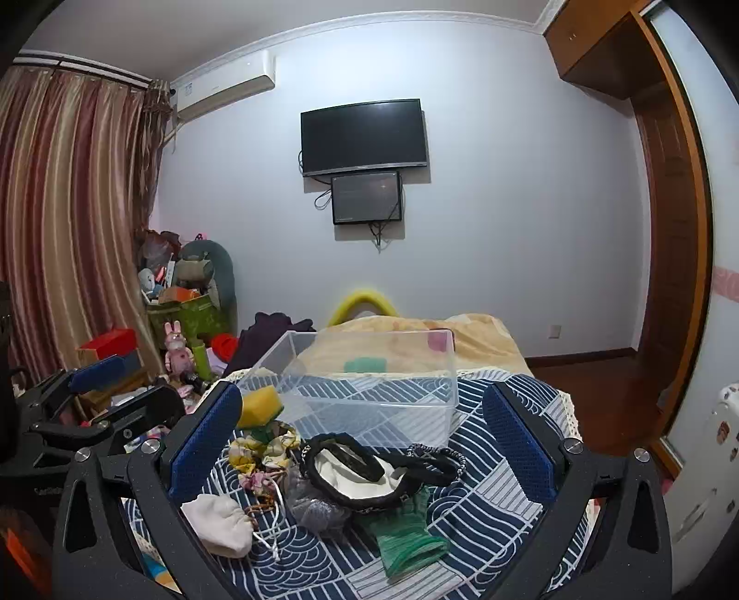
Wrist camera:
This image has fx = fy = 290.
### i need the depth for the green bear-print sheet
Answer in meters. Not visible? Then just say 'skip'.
skip

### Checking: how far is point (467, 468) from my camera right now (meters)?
Roughly 0.25 metres from the viewpoint.

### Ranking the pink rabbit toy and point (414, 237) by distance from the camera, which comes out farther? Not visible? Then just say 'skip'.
It would be point (414, 237).

